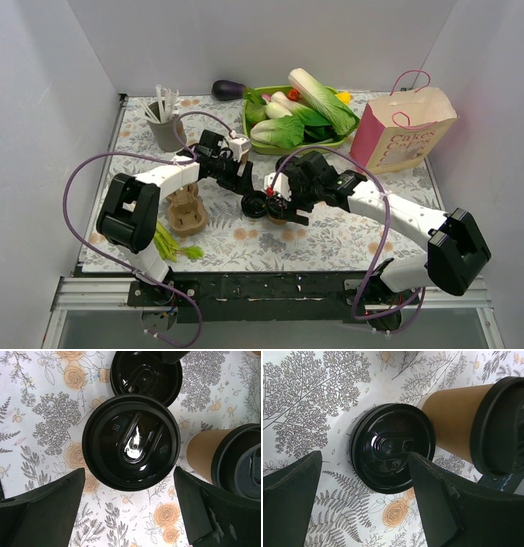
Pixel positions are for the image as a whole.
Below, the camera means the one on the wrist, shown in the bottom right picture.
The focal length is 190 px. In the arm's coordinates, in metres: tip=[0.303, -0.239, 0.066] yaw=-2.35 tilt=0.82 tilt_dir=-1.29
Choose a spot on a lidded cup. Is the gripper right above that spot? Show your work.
Lidded cup: pixel (467, 428)
Going straight down, the gripper lands at: (349, 446)
Error right in the picture ≈ 0.085 m
Error up in the picture ≈ 0.019 m
Picture right, in the arm's axes = (cos(yaw), sin(yaw)) = (cos(-2.35), sin(-2.35)) = (-0.703, -0.711)
Picture up, in the arm's axes = (-sin(yaw), cos(yaw)) = (0.711, -0.703)
Move = error right × picture right + error up × picture up = 0.085 × (-0.703, -0.711) + 0.019 × (0.711, -0.703) = (-0.046, -0.074) m
Target = tip + move = (0.303, -0.239) + (-0.046, -0.074) = (0.257, -0.313) m
Distance to move = √((-0.046)² + (-0.074)²) = 0.087 m
Lined up (within 0.02 m)? 0.087 ≥ 0.02, so no
